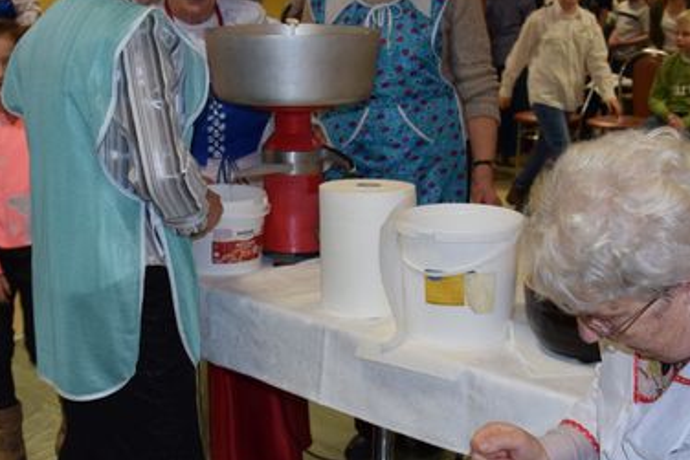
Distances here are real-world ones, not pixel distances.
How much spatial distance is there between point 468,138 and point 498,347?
1125 mm

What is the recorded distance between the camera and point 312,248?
2.30 meters

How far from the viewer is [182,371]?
1841mm

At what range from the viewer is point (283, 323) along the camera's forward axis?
6.61 ft

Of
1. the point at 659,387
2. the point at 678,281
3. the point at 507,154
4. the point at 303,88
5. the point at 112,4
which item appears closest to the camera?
the point at 678,281

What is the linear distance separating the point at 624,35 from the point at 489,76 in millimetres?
5832

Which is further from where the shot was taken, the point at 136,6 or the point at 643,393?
the point at 136,6

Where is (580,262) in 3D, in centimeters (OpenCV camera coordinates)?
(24, 3, 110)

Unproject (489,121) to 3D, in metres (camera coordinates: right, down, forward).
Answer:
(0.36, -0.27, 2.76)

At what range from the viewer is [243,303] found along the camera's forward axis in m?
2.09

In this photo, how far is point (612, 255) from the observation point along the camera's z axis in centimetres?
109

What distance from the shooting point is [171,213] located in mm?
1736

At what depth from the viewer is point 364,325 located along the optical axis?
6.32ft

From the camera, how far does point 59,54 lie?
1.71 metres

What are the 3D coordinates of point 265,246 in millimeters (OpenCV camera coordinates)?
(-168, 36, 2308)

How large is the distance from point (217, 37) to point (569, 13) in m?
4.18

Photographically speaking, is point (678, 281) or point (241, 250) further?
point (241, 250)

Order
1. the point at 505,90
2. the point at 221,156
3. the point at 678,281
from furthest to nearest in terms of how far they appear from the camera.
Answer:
the point at 505,90, the point at 221,156, the point at 678,281

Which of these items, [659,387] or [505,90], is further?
[505,90]

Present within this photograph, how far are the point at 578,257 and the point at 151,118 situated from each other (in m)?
0.82

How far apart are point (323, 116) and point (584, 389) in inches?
50.5

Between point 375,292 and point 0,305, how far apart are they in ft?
4.13

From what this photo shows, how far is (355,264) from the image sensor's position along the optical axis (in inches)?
76.4
